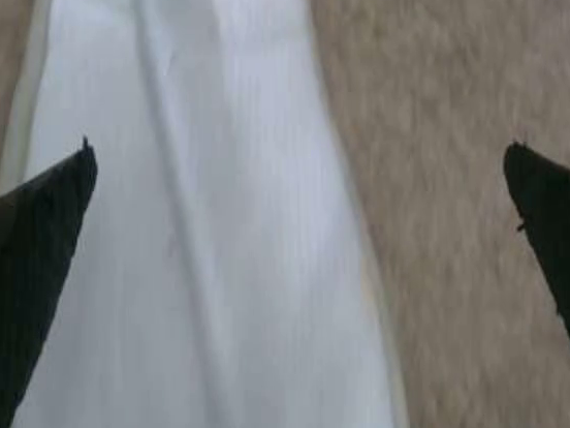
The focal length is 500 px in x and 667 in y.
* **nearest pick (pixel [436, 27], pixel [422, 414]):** pixel [422, 414]
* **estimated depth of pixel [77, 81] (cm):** 15.3
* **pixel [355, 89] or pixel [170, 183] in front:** pixel [170, 183]
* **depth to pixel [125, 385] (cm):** 14.1
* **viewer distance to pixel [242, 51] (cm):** 18.0
